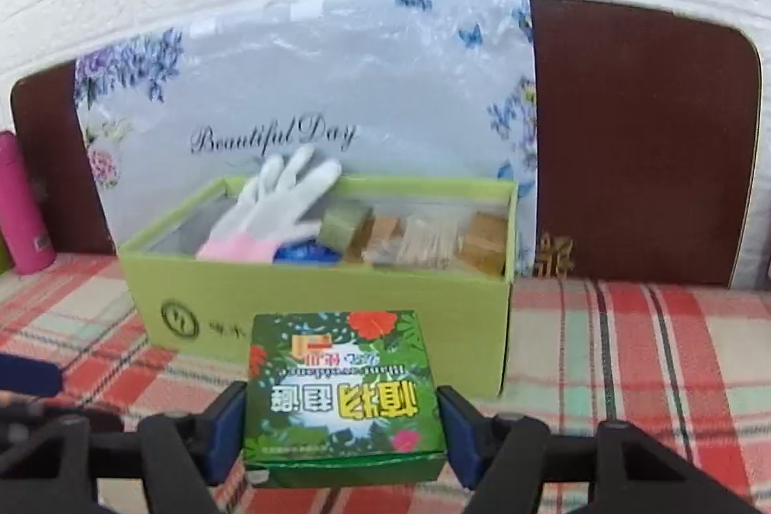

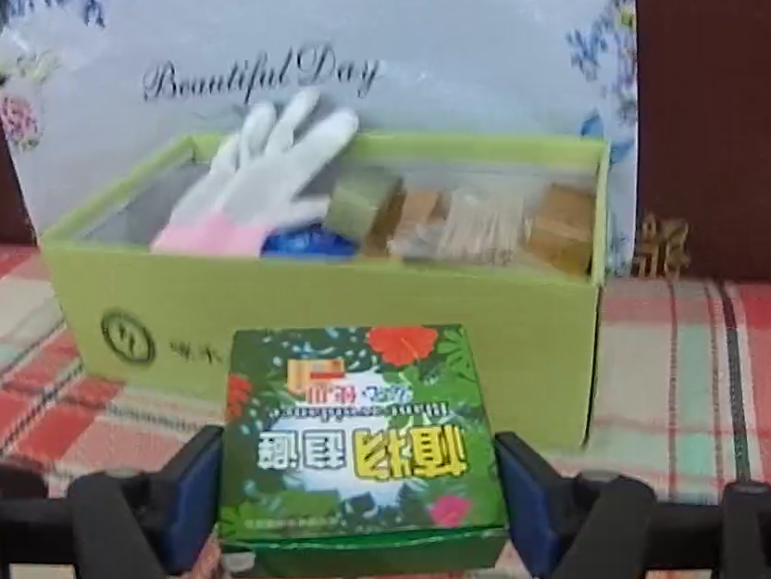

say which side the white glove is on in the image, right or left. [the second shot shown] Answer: left
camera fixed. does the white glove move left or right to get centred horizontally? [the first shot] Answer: right
